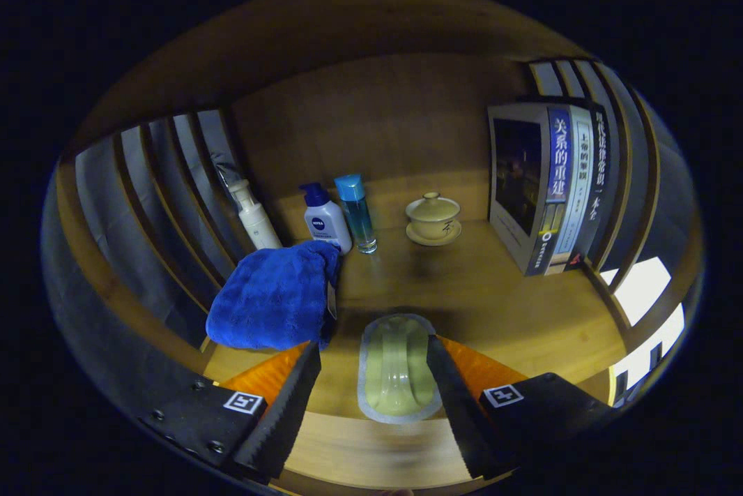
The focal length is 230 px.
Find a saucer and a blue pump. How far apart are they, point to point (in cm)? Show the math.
Saucer: pixel (433, 242), depth ~ 33.5 cm
Blue pump: pixel (325, 220), depth ~ 34.6 cm
Offset across the image ~ 17.2 cm
Depth offset = 34.6 - 33.5 = 1.1 cm
Distance = sqrt(offset across the image**2 + depth offset**2) = sqrt(17.2**2 + 1.1**2) = 17.2 cm
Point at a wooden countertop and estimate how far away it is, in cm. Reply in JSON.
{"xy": [512, 301], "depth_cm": 21.2}
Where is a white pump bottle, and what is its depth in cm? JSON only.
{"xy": [254, 217], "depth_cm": 34.9}
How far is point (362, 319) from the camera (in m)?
0.25
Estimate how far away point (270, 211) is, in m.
0.45
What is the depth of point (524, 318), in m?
0.19
